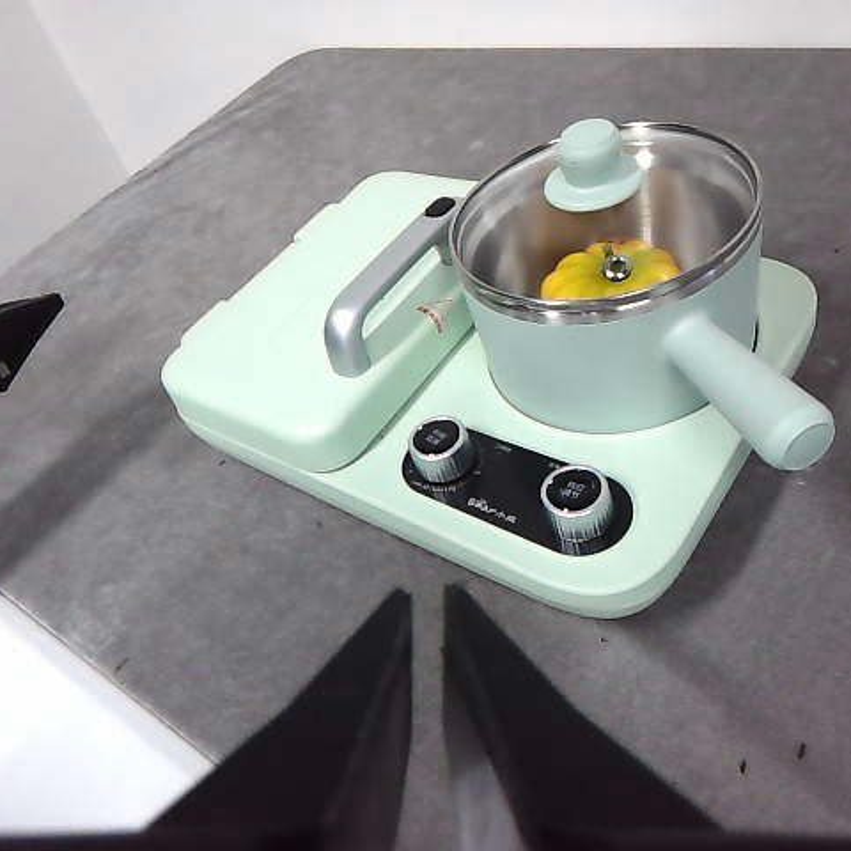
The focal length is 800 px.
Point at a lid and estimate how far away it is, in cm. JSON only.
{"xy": [596, 169], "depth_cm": 38.7}
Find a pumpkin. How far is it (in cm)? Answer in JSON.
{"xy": [608, 270], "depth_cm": 41.4}
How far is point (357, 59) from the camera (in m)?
1.042
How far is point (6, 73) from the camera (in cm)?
139.2
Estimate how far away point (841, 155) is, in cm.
62.8
